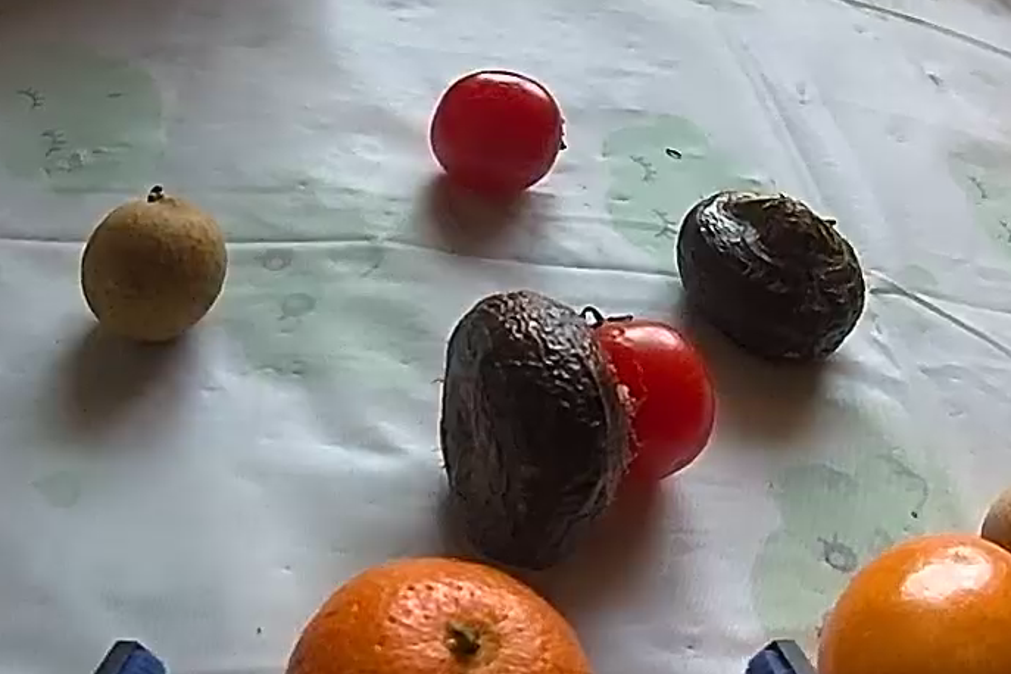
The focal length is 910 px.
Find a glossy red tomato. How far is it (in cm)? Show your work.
Position in the image: (495, 122)
Endpoints: (435, 114), (559, 149)
Size in the image = √((559 - 435)² + (149 - 114)²) = 129 px
Physical size ≈ 2.8 cm
Depth = focal length × physical size / size in the image = 910 × 2.8 / 129 = 19.8 cm
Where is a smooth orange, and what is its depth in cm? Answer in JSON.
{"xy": [936, 654], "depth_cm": 10.7}
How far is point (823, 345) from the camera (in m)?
0.175
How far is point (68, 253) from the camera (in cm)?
17.4
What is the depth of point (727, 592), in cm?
14.5
